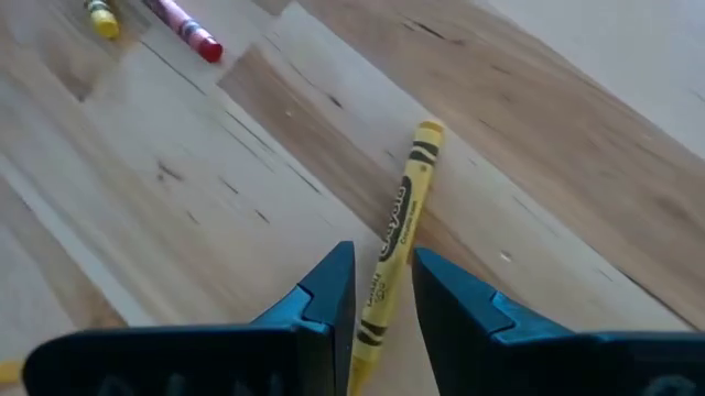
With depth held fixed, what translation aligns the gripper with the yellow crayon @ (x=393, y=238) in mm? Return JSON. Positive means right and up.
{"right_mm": 1, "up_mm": 3}
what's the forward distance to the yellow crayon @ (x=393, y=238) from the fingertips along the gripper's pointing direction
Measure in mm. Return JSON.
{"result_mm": 8}
